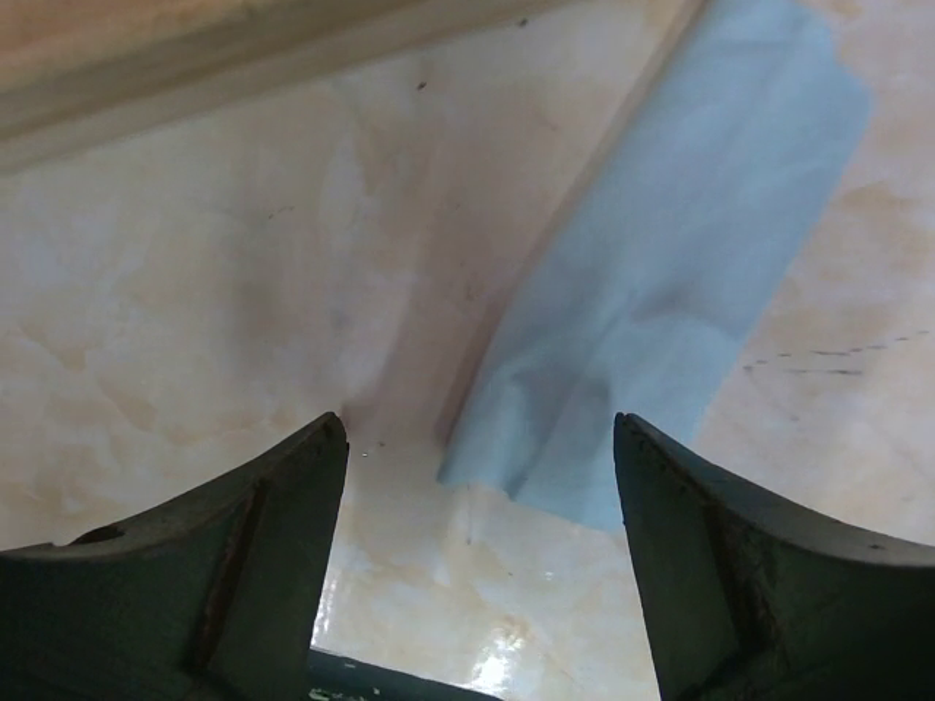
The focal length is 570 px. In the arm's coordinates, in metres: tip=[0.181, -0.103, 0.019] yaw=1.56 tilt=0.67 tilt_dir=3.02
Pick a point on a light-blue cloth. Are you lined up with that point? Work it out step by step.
Light-blue cloth: at (634, 314)
Spot straight below the gripper: (476, 417)
Gap right in the image ≈ 0.042 m
Gap up in the image ≈ 0.027 m
Image right, in the arm's axes = (cos(yaw), sin(yaw)) = (cos(1.56), sin(1.56)) = (0.011, 1.000)
Image up, in the arm's axes = (-sin(yaw), cos(yaw)) = (-1.000, 0.011)
Move = gap right × image right + gap up × image up = 0.042 × (0.011, 1.000) + 0.027 × (-1.000, 0.011) = (-0.027, 0.042) m
Target = tip + move = (0.181, -0.103) + (-0.027, 0.042) = (0.154, -0.061) m
Distance to move = √((-0.027)² + 0.042²) = 0.050 m
Lined up (within 0.02 m)? 0.050 ≥ 0.02, so no
